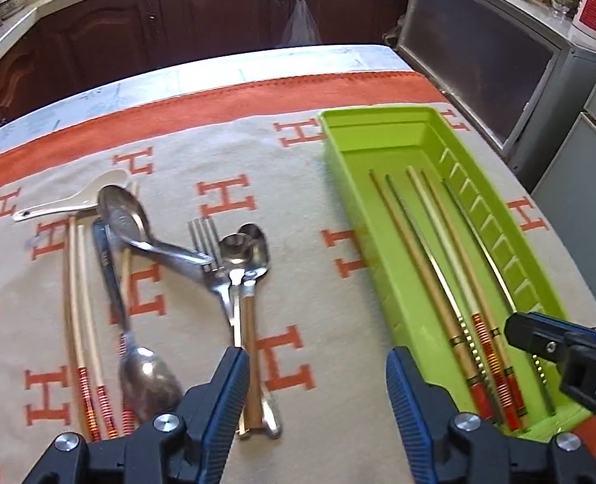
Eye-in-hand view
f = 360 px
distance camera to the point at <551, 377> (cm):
19.1
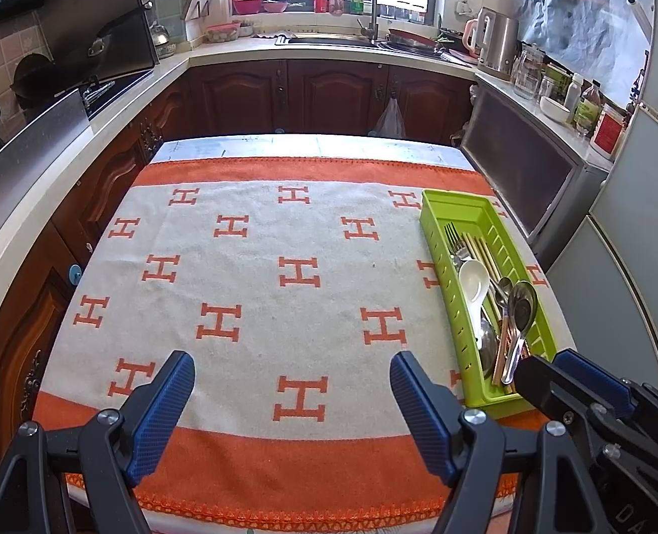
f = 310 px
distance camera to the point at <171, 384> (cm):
8.7
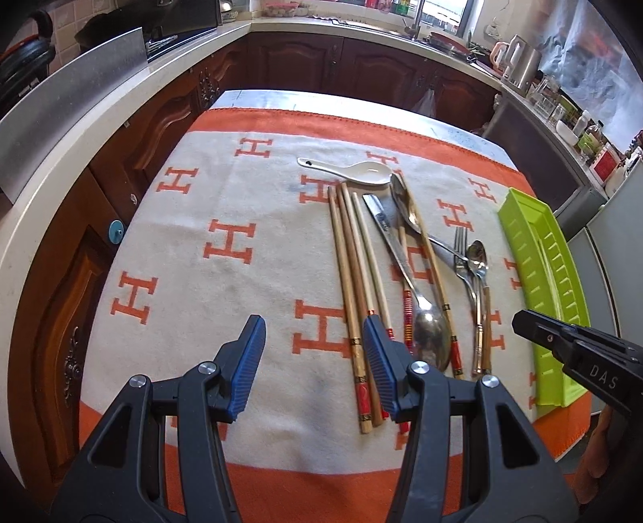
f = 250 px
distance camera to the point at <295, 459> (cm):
13.2
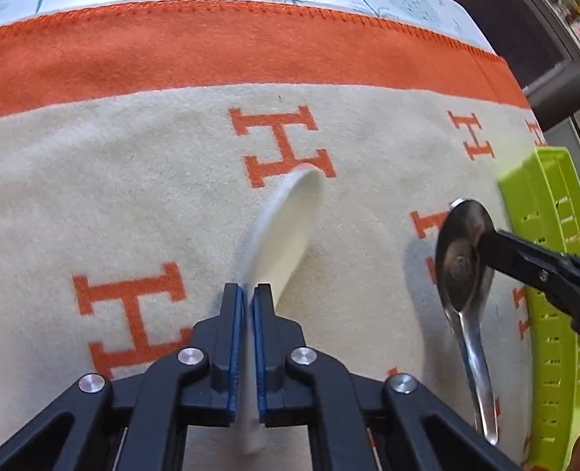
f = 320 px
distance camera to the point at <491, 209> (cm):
20.9
